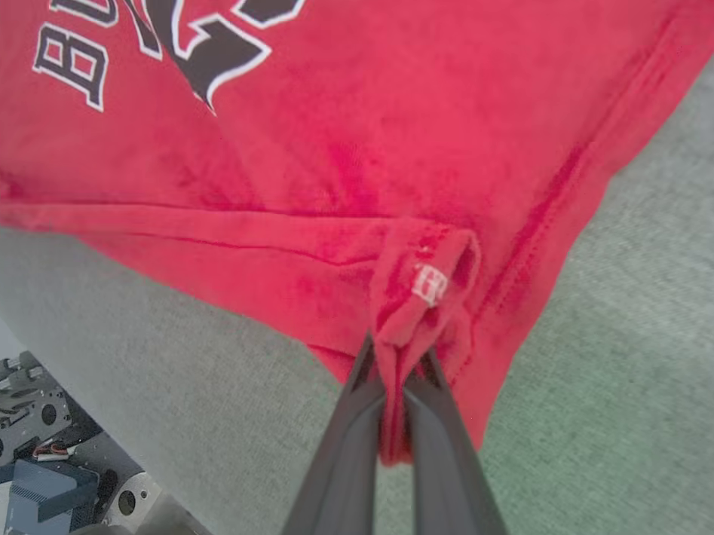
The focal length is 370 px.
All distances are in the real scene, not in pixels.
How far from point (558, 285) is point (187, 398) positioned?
151 mm

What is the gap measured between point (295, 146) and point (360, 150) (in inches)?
1.00

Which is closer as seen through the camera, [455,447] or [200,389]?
[455,447]

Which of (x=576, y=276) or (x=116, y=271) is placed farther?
(x=116, y=271)

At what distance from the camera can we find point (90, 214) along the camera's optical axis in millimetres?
165

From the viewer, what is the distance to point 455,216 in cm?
11.7

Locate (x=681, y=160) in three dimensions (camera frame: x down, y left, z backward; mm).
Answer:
(-32, -98, -103)

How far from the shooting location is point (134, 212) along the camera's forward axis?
158mm

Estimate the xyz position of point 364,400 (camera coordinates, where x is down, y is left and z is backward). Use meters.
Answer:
(0.026, -0.001, -0.072)

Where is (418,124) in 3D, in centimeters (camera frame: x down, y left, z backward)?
(-4.9, -2.1, -12.5)

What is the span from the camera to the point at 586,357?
108mm

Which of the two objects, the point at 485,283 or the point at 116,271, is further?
the point at 116,271

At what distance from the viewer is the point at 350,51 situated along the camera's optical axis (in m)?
0.13

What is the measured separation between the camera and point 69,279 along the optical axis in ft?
0.62

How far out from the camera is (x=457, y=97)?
12.1cm

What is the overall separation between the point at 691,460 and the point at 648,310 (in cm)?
4.5

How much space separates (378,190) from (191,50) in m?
0.09

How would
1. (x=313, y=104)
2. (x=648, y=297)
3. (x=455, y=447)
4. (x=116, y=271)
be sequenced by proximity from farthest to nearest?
(x=116, y=271) > (x=313, y=104) > (x=648, y=297) > (x=455, y=447)

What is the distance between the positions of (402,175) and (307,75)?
0.05 m

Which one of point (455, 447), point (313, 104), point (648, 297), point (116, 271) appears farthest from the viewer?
point (116, 271)

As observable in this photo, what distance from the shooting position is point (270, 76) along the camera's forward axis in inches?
5.57

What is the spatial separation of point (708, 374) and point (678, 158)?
0.07 metres

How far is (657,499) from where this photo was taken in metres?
0.10
